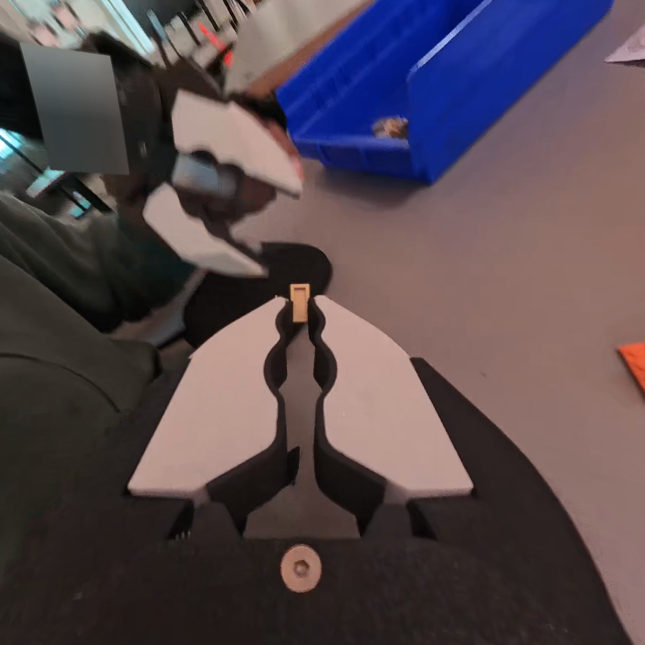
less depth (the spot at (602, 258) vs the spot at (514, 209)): spot at (602, 258)
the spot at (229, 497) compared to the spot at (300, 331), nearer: spot at (229, 497)
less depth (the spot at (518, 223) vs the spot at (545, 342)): spot at (545, 342)
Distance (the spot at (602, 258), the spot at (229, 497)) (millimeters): 252
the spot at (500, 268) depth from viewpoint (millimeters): 249
